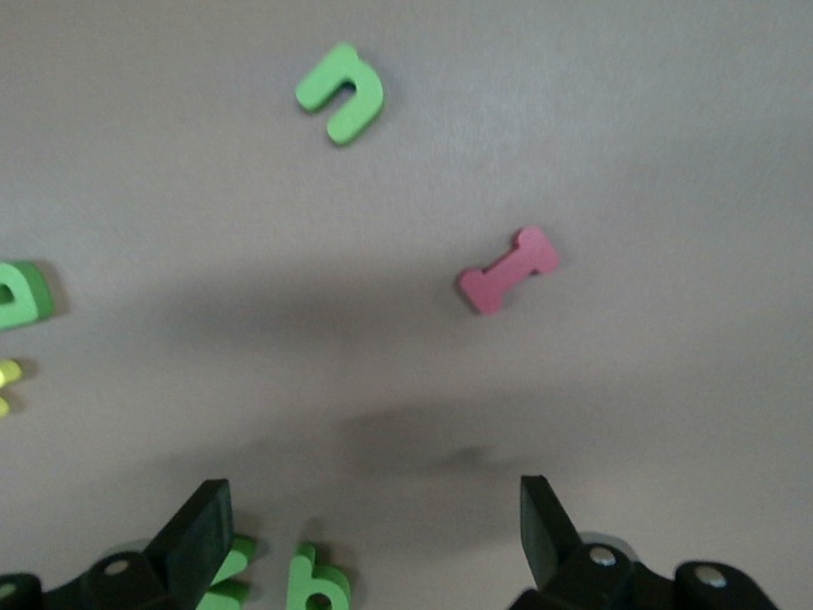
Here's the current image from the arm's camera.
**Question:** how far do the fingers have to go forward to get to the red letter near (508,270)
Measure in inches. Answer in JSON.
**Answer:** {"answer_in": 0.3}

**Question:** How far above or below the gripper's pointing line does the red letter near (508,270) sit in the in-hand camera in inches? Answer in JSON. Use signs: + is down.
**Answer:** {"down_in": -2.8}

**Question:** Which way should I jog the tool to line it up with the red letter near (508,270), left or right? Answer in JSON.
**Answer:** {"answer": "right"}

